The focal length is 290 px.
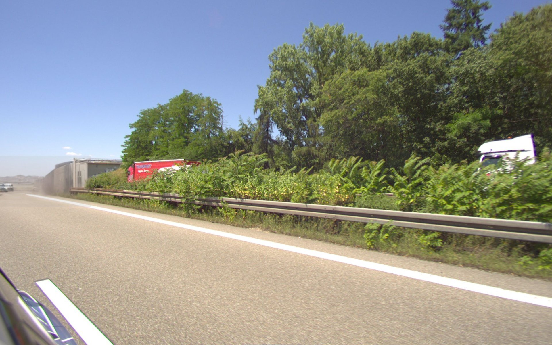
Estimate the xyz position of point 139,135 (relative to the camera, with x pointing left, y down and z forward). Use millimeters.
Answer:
(30588, -8196, 66575)

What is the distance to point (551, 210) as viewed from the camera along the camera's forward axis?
429 centimetres

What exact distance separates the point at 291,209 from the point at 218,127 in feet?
187

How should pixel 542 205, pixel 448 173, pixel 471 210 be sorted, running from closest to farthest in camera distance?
pixel 542 205 < pixel 471 210 < pixel 448 173

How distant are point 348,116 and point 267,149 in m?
25.0

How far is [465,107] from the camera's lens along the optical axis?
26713 mm

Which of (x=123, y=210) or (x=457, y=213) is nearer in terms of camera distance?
(x=457, y=213)

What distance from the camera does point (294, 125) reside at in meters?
51.6

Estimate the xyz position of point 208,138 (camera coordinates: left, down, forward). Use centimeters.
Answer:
(1207, -610, 5481)

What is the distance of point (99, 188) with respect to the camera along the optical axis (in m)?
17.8

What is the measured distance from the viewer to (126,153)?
68449 mm

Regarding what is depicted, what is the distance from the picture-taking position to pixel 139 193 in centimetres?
1315

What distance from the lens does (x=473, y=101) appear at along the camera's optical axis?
2777 cm

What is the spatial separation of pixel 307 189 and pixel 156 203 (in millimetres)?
6877

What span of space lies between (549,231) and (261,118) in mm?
51980

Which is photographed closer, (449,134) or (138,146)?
(449,134)

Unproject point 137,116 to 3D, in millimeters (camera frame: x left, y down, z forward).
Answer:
(30295, -12060, 64925)

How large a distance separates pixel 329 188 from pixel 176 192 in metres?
6.31

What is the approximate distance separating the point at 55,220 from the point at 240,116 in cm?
5225

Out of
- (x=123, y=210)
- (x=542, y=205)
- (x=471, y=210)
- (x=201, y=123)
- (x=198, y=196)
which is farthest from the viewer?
(x=201, y=123)

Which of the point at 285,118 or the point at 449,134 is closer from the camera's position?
the point at 449,134

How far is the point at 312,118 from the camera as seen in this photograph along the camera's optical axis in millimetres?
53695

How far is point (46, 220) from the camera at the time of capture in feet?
31.6
